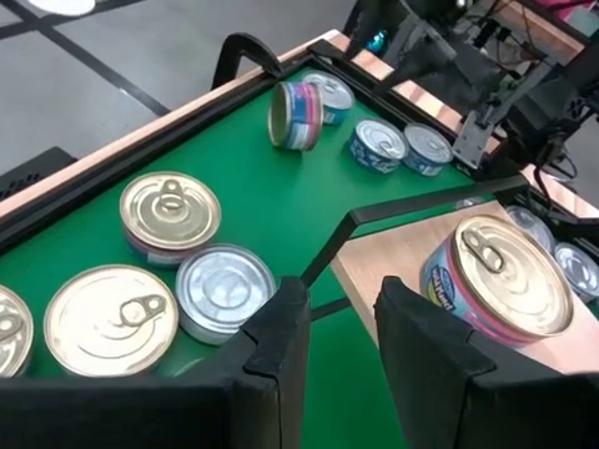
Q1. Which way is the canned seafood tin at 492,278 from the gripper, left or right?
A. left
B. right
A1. B

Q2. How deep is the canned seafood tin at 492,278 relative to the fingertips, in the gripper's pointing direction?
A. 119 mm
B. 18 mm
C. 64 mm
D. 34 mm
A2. A

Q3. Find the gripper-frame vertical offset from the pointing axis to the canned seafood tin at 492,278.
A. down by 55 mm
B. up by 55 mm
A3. A

